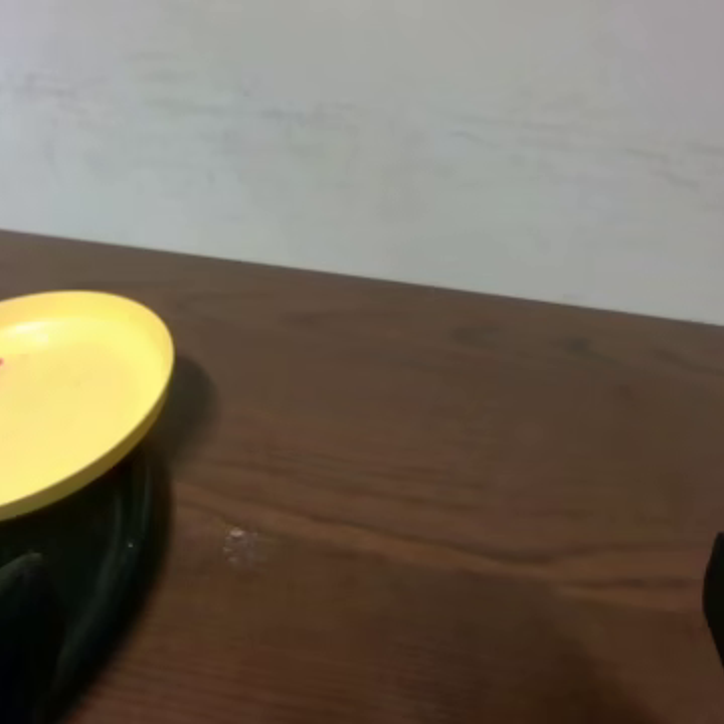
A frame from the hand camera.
jaw tip to the yellow plate @ [5, 405] distance	350 mm
